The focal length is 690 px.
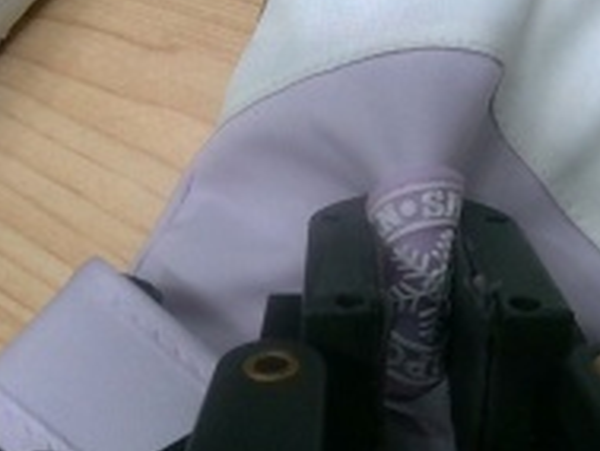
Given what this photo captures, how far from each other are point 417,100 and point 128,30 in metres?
0.106

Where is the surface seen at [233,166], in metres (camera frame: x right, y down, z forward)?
(-0.011, -0.010, 0.118)

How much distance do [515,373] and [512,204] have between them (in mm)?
41

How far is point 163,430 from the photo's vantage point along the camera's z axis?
9.2 cm

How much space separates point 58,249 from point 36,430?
69 mm

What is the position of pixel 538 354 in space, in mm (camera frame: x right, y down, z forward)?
(26, 14, 73)

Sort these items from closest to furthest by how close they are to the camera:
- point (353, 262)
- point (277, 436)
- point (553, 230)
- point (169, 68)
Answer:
point (277, 436) → point (353, 262) → point (553, 230) → point (169, 68)

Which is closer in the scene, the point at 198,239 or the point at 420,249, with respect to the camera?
the point at 420,249

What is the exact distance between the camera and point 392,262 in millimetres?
94

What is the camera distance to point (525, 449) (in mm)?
76

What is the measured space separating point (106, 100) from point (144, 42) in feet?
0.061

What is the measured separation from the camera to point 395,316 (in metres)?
0.093

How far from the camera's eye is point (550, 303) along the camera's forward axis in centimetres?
7.4

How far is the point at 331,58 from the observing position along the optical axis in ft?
0.344

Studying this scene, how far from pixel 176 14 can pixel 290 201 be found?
0.291ft

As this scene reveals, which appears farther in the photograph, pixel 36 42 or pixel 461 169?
pixel 36 42

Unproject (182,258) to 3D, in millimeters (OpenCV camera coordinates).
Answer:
(-20, 6, 123)

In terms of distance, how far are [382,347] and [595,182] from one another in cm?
5.1

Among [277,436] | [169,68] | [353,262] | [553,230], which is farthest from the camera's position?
[169,68]

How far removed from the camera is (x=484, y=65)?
9.7cm

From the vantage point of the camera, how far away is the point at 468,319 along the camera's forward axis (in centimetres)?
8.3

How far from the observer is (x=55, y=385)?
3.76 inches

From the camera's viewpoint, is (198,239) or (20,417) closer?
(20,417)
